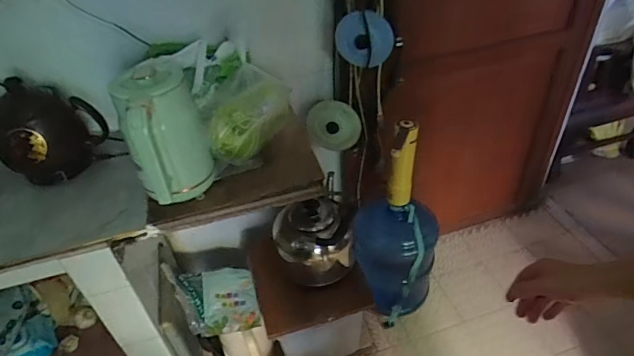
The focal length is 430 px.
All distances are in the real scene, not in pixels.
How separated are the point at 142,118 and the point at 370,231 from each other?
0.77 m

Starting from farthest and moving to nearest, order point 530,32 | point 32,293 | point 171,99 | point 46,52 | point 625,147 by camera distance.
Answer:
point 625,147
point 530,32
point 32,293
point 46,52
point 171,99

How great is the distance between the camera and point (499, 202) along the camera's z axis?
1968mm

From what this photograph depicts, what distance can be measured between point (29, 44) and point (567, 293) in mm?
1111

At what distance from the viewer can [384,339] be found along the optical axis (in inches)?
55.09

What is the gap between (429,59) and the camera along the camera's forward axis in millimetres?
1262

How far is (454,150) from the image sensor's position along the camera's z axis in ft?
5.46

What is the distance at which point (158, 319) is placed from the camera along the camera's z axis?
1.05 metres

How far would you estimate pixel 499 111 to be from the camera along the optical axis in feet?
5.11

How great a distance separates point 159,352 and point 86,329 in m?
0.20

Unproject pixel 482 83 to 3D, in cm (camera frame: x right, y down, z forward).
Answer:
(53.6, -30.6, 139.3)

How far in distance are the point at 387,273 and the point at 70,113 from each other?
0.95 meters

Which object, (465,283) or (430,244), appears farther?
(465,283)

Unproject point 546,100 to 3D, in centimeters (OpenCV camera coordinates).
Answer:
(85.1, -28.7, 159.5)

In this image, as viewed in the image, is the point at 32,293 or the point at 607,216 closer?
the point at 32,293

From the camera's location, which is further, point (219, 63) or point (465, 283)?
point (465, 283)

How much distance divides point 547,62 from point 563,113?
1.120 feet

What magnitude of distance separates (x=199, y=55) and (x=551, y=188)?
5.676 feet

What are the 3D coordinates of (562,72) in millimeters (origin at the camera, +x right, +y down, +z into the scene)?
(862, -369, 1513)

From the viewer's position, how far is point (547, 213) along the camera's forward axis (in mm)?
1760

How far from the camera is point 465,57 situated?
1.25 metres

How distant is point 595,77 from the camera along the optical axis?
5.408ft

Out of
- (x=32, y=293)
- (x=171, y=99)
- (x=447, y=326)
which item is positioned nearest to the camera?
(x=171, y=99)
